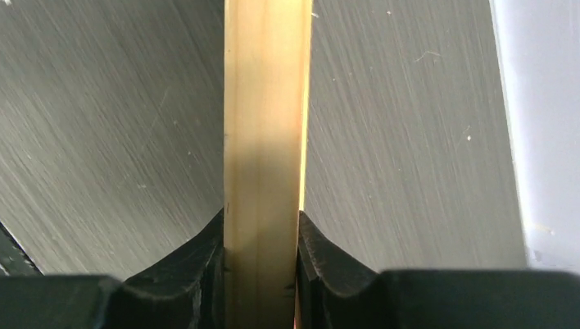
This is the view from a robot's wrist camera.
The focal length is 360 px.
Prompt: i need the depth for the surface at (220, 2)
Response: 0.359 m

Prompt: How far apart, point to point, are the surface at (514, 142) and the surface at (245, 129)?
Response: 0.719 m

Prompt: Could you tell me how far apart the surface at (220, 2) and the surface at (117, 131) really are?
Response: 0.166 m

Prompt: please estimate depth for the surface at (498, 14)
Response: 0.589 m

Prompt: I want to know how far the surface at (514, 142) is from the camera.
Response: 0.673 m

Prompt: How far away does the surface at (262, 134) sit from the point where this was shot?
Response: 0.093 m

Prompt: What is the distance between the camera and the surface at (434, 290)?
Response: 0.034 m

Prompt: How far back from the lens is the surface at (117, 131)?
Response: 0.328 m

